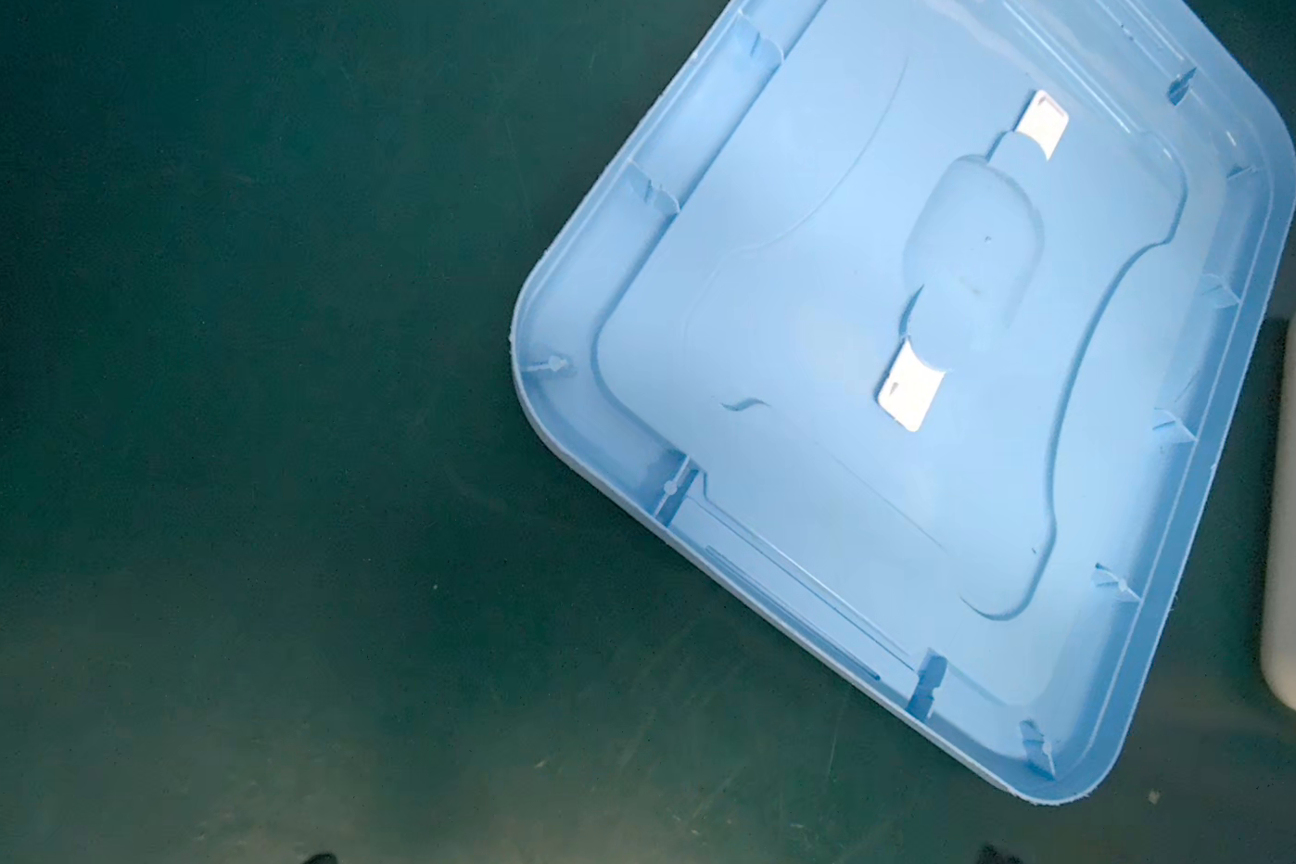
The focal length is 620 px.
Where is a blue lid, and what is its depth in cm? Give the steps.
Position in the image: (885, 324)
Endpoints: (677, 75), (1212, 472)
Size in the image = sqrt((1212 - 677)**2 + (472 - 75)**2) = 666 px
True size ~ 24.9 cm
Depth = focal length * true size / size in the image = 620 * 24.9 / 666 = 23.2 cm
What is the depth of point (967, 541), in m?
0.219
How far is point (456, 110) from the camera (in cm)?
19.1
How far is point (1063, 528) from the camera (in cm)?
23.3
